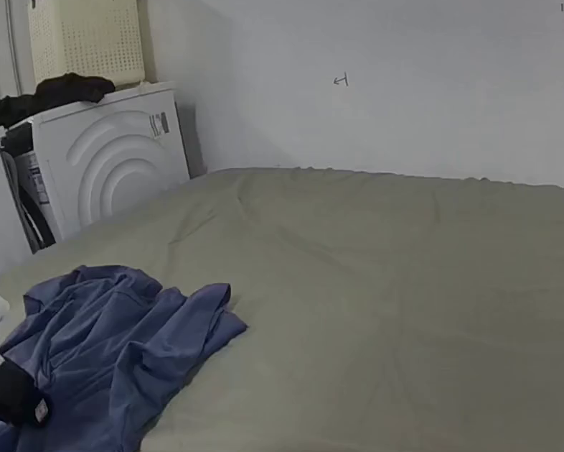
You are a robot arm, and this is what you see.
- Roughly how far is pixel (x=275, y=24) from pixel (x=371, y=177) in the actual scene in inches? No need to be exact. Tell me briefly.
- Looks like 25 in.
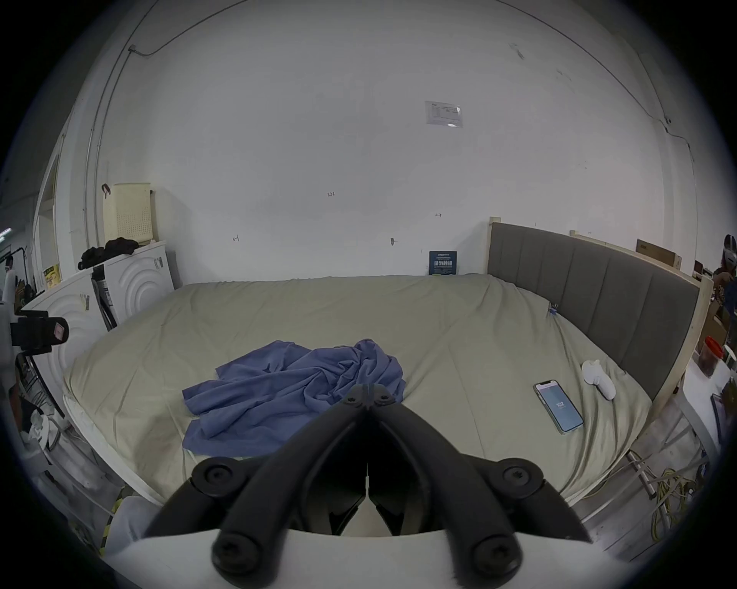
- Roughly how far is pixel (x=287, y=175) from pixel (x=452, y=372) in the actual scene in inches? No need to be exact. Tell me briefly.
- Looks like 50 in.
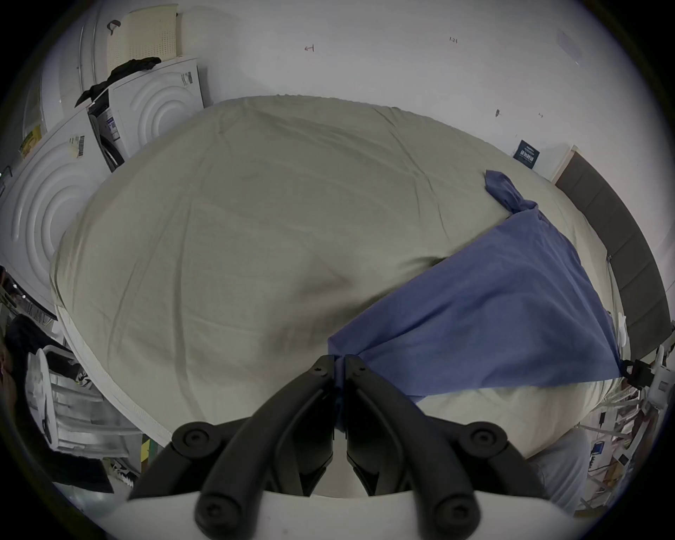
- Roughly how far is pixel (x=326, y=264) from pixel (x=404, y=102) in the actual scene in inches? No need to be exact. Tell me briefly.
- Looks like 41 in.
